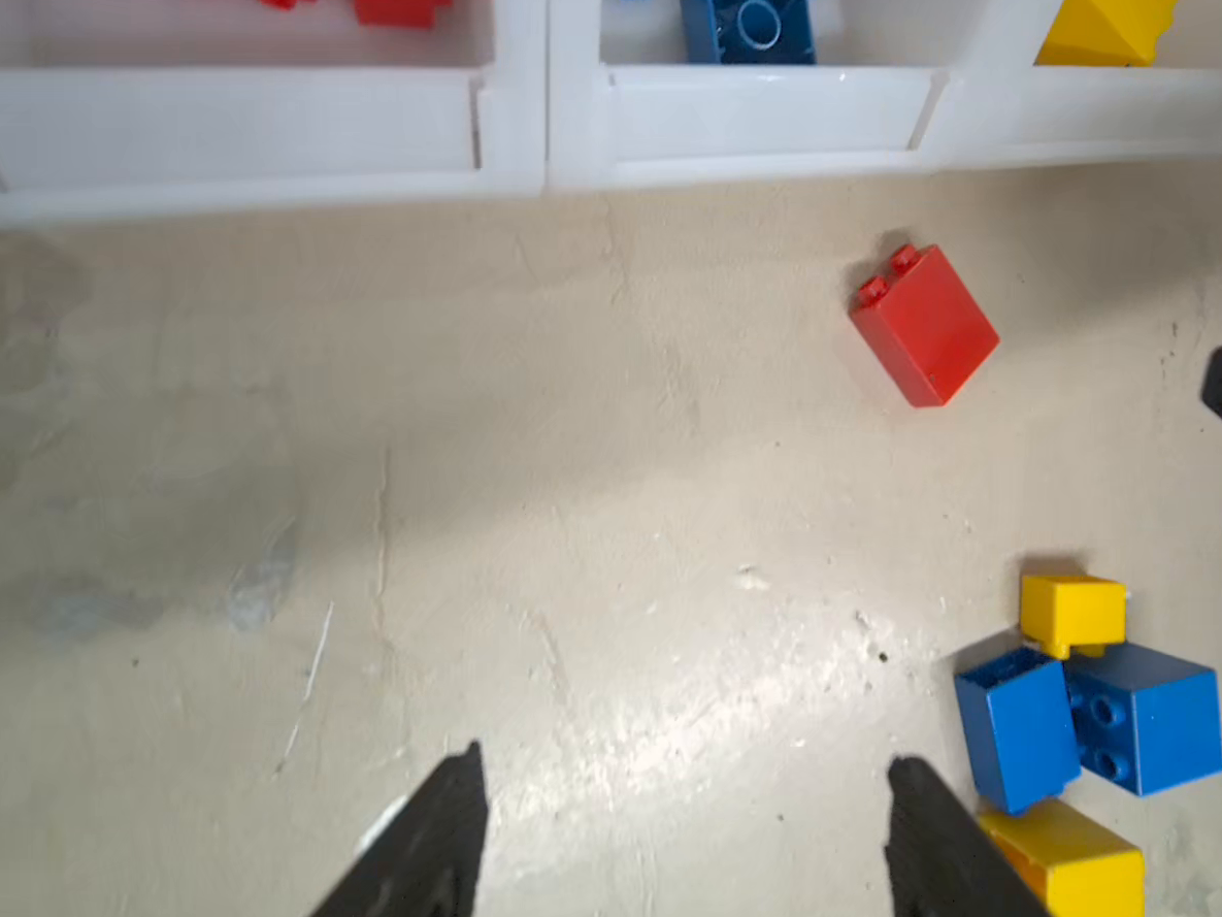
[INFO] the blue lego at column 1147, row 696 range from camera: 0.221m
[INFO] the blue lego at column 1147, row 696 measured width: 0.046m
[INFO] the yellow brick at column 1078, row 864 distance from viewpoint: 0.211m
